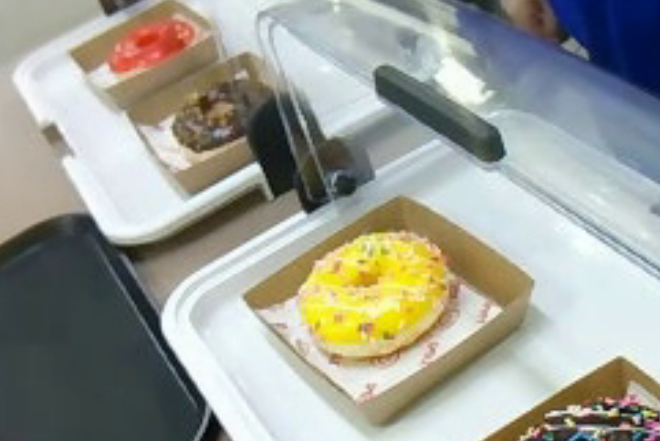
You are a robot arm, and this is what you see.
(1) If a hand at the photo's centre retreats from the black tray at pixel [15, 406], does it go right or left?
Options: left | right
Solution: right
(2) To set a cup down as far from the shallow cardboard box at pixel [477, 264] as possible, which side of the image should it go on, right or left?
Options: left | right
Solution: left
